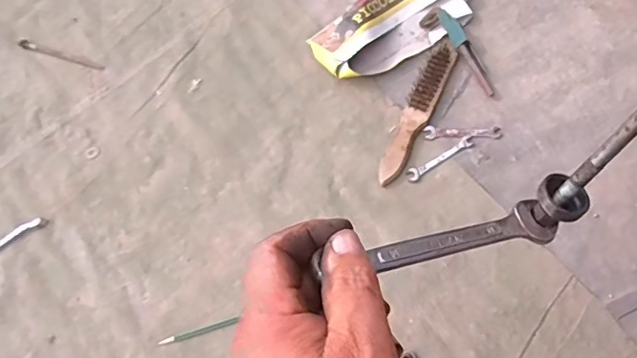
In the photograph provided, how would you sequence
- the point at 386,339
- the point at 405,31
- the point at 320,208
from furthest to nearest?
the point at 405,31 → the point at 320,208 → the point at 386,339

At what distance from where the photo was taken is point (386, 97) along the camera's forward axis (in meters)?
0.89

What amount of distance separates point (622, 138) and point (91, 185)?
85.8 centimetres

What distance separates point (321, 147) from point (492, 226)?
1.958 feet

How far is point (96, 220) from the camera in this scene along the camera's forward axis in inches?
35.74

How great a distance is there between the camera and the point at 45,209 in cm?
93.4

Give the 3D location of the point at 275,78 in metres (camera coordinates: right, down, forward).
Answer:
(-0.065, -0.168, 0.937)

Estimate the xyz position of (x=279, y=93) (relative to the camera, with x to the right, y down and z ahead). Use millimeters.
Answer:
(-58, -142, 925)

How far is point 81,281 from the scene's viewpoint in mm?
869

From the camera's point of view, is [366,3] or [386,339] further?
[366,3]

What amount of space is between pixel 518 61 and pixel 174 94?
57.9 cm

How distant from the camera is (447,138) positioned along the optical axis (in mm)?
833

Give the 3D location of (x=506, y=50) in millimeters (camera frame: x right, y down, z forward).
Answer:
(312, -213, 858)

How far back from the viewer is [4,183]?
3.175 feet

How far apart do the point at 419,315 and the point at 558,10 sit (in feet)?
1.81

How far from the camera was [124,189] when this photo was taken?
0.92m

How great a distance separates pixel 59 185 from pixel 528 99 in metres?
0.77

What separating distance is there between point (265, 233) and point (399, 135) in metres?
0.26

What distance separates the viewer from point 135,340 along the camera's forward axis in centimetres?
82.3

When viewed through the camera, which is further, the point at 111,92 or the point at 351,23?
the point at 111,92

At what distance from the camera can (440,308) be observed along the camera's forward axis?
2.413ft

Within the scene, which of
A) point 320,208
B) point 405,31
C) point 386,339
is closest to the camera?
point 386,339
